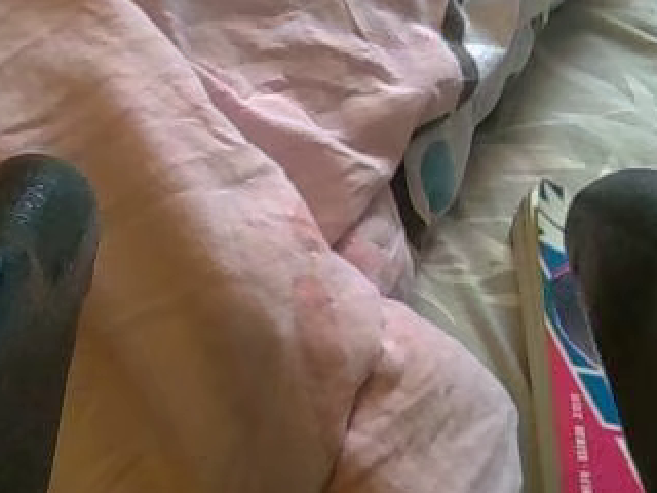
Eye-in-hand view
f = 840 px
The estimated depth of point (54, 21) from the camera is 210mm.
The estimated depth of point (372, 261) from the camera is 279mm.
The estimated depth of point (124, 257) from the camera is 188mm.
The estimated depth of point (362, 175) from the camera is 274mm.
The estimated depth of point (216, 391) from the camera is 185mm.
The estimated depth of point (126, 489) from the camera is 197mm.
